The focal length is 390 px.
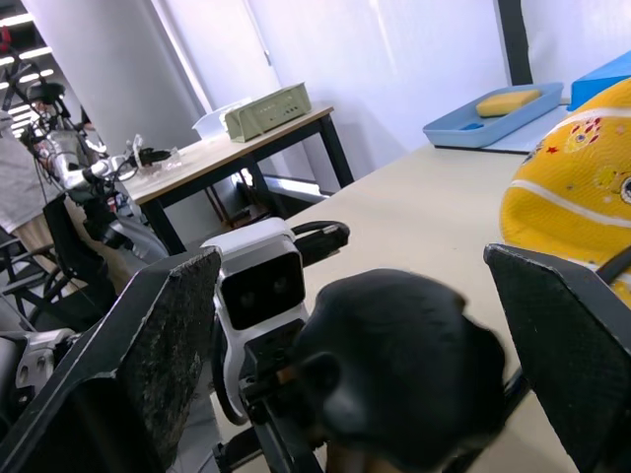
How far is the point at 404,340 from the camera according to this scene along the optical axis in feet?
0.251

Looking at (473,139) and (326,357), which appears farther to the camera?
(473,139)

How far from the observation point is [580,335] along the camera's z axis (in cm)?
6.6

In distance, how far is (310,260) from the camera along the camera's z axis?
213 mm

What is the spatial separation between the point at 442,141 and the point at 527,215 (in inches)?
21.46

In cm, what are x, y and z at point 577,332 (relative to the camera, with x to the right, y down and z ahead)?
(4.6, 1.7, 6.7)

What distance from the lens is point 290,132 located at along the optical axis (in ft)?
4.458

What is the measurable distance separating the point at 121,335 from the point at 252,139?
1.404 m

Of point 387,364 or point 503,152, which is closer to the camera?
point 387,364

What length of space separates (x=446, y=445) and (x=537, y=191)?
0.177 meters

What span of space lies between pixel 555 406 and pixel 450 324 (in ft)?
0.083

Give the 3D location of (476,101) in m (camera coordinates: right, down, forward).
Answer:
(0.324, -0.267, 0.771)

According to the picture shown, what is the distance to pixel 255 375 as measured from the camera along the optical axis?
189 millimetres

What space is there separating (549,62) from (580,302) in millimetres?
966

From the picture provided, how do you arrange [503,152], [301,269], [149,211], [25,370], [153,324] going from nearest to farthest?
1. [153,324]
2. [301,269]
3. [25,370]
4. [503,152]
5. [149,211]

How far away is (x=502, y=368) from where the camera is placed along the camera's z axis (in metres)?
0.074

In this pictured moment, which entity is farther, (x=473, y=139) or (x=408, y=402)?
(x=473, y=139)

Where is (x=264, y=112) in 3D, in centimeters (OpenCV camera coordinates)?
(-18.2, -44.1, 141.0)

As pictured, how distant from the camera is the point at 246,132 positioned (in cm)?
140.7

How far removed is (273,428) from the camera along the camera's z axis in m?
0.175

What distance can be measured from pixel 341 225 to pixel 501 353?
152 mm

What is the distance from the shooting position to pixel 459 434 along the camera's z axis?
0.069 m

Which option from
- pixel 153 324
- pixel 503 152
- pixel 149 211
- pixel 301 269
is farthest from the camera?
pixel 149 211
